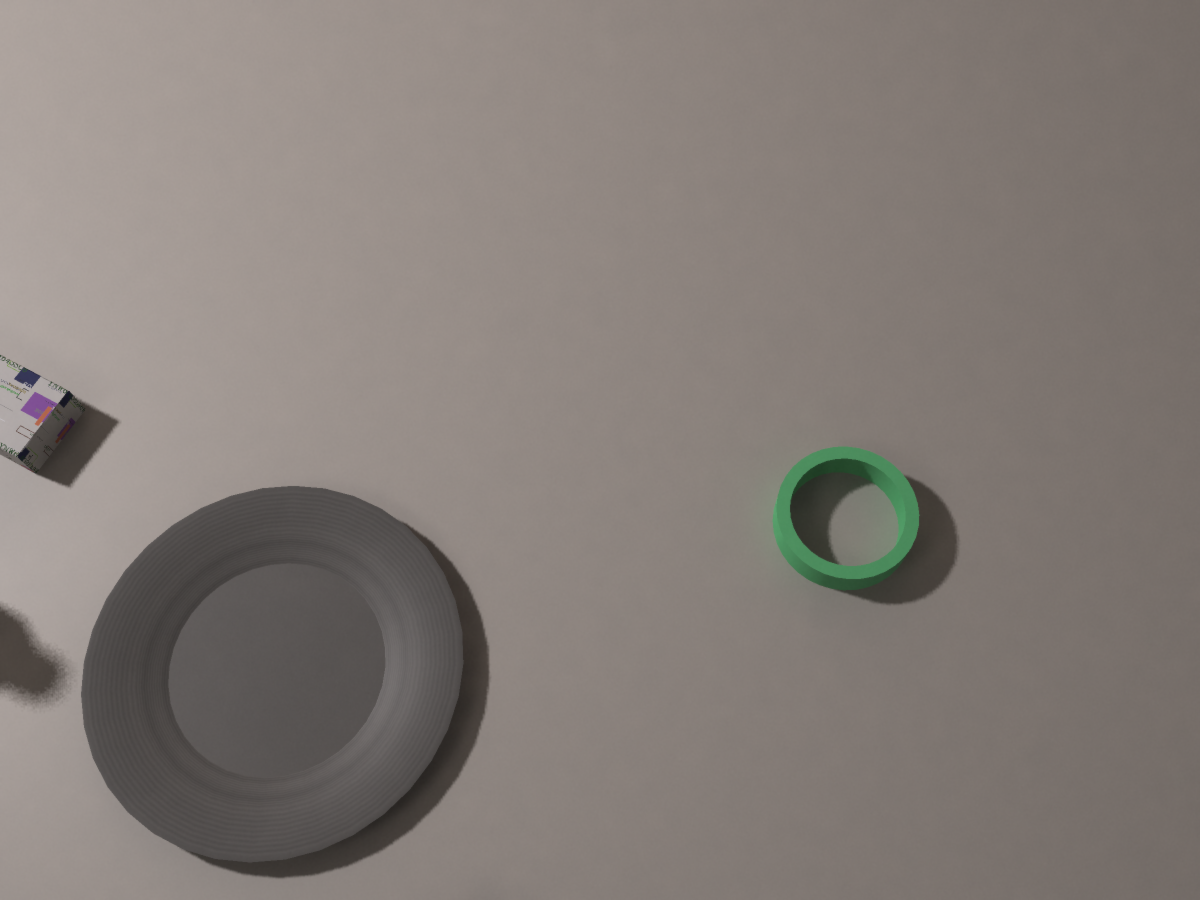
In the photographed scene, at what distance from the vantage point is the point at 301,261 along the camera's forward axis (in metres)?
0.954

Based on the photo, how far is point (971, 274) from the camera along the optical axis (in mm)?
937

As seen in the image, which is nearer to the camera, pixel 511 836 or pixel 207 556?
pixel 511 836

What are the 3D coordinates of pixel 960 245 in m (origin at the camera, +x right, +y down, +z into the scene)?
(0.269, -0.153, 0.948)

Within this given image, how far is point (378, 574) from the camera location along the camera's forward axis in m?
0.843

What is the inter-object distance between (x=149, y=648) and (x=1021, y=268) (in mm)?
669

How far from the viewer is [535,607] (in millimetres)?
842

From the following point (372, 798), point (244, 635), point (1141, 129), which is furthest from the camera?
point (1141, 129)

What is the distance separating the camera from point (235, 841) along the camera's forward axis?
772mm

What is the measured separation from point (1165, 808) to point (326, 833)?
515mm

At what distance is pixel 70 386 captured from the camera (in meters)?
0.916

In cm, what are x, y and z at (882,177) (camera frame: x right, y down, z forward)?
(21.7, -20.9, 97.4)

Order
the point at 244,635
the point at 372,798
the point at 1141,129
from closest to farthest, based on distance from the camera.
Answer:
the point at 372,798 < the point at 244,635 < the point at 1141,129

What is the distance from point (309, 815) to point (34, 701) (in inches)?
7.99

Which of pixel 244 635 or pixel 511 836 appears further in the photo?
pixel 244 635

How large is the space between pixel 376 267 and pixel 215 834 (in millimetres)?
416

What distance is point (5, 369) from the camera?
888mm

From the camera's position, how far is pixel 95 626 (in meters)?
0.827

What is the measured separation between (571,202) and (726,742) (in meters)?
0.422

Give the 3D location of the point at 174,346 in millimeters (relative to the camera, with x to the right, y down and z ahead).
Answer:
(-311, -76, 927)

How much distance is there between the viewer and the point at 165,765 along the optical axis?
0.795 m

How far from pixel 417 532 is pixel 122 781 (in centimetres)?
24.0
